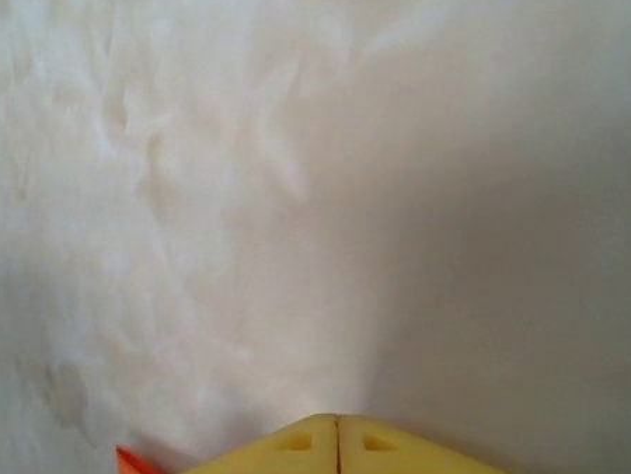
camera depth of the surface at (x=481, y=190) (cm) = 7.6
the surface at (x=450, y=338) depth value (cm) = 8.3
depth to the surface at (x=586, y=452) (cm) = 7.0
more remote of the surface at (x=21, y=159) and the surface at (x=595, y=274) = surface at (x=21, y=159)
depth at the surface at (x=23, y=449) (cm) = 24.7
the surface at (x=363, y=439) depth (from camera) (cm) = 8.2
